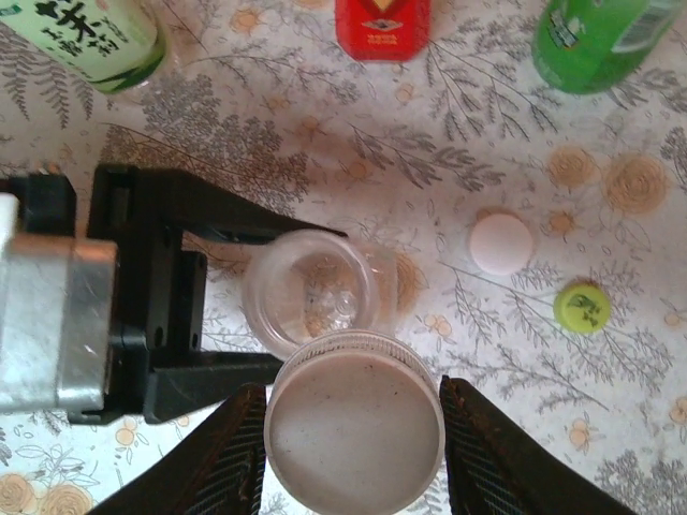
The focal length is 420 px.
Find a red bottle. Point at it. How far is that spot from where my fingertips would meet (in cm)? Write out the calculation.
Where the fingertips would meet: at (353, 401), depth: about 9.6 cm
Red bottle: at (376, 29), depth: about 24.7 cm
Forward = object depth - fingertip depth = 24.7 - 9.6 = 15.1 cm
Right of the fingertips: about 1.6 cm
Down from the fingertips: about -17.0 cm
Total distance = sqrt(forward^2 + right^2 + down^2) = sqrt(15.1^2 + 1.6^2 + (-17.0)^2) = 22.8 cm
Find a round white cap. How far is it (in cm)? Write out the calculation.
Location: (501, 241)
Edge pixels: (478, 222), (523, 267)
Span in pixels = sqrt((523 - 478)^2 + (267 - 222)^2) = 64 px
Actual span: about 3.9 cm
Distance = focal length * actual span / span in pixels = 420 * 3.9 / 64 = 25.6 cm
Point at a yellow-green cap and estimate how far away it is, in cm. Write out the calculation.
Location: (581, 306)
Edge pixels: (582, 283), (582, 333)
Span in pixels = 333 - 283 = 50 px
Actual span: about 3.0 cm
Distance = focal length * actual span / span in pixels = 420 * 3.0 / 50 = 25.2 cm
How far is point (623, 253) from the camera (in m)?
0.264
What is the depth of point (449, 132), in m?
0.280
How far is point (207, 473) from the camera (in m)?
0.058
